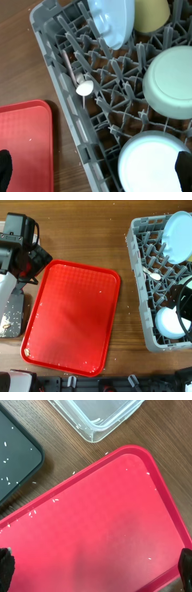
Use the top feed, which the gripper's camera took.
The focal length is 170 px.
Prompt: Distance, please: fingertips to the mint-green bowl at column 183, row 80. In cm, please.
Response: 20.8

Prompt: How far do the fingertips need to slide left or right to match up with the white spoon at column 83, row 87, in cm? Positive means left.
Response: 1.8

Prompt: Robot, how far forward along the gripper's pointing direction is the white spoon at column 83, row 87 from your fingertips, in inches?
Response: 7.7

